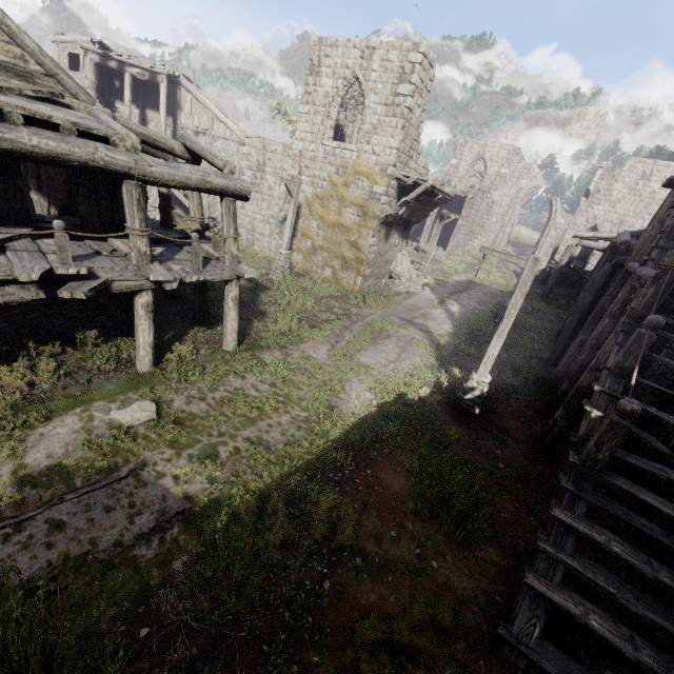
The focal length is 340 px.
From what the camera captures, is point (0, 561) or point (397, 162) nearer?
point (0, 561)

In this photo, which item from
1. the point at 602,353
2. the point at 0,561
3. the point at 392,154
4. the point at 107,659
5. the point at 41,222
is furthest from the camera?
the point at 392,154

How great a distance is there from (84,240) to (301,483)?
26.1 feet

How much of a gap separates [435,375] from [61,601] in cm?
1061

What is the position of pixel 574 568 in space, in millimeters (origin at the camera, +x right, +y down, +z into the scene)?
(3496, 3403, 4961)

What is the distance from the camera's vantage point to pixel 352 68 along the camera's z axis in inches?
630

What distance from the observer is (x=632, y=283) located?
9109 mm

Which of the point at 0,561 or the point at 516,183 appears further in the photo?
the point at 516,183

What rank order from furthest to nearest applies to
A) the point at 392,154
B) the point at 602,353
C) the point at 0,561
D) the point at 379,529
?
the point at 392,154, the point at 602,353, the point at 379,529, the point at 0,561

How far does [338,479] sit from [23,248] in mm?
7953

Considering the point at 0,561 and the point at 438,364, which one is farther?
the point at 438,364

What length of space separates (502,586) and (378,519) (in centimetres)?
220

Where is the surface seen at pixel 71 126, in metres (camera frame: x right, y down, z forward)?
(-5.01, -3.96, 6.35)

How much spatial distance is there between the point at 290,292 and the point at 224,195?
730 cm

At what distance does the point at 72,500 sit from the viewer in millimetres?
5188

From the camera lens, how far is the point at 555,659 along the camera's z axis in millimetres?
4508

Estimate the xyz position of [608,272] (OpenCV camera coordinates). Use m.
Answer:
(10.79, -2.58, 13.41)

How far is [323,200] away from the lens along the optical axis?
18297mm

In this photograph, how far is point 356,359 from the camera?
11.6 meters

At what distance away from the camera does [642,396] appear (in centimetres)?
1083

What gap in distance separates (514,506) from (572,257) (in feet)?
88.8

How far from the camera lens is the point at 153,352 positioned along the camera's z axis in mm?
8758

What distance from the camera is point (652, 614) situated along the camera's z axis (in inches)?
180
